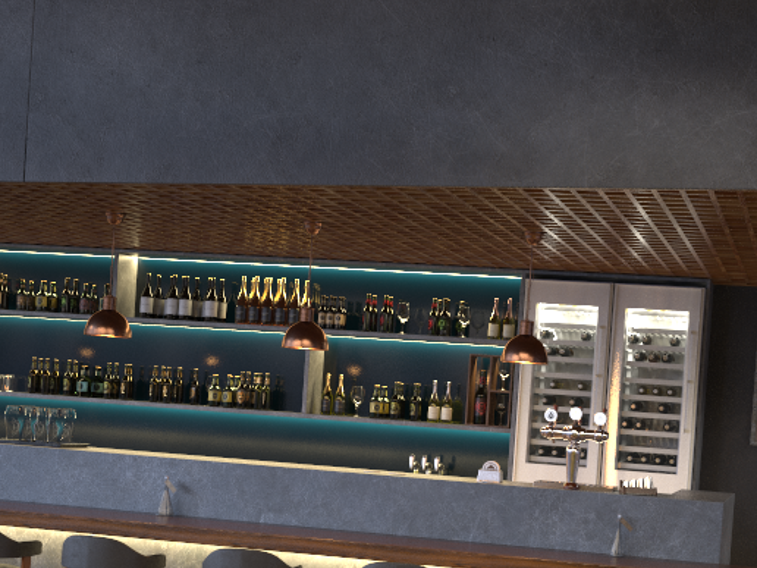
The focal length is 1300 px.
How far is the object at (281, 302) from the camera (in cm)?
888.3
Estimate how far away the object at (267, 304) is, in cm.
890.6
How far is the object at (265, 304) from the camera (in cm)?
900.2
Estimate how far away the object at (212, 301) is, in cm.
899.2
